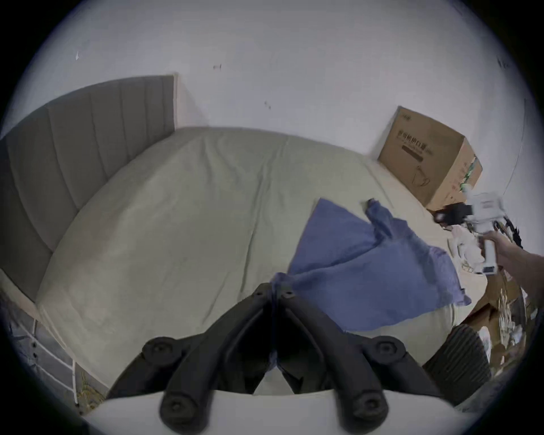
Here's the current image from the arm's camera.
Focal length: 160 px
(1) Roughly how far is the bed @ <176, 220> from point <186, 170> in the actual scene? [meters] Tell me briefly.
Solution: Close to 0.221 m.
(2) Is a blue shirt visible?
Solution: yes
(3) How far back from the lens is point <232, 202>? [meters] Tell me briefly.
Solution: Maybe 0.371 m.
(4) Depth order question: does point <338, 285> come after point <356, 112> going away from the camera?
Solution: no
